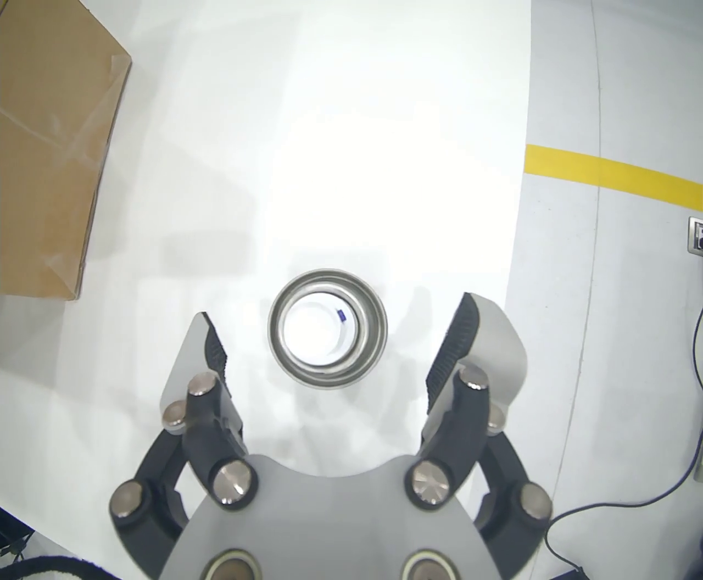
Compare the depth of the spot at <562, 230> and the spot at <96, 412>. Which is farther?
The spot at <562, 230>
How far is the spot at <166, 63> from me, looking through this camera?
8.8 in
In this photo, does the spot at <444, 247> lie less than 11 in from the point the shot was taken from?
Yes
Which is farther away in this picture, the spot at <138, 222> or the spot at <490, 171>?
The spot at <138, 222>
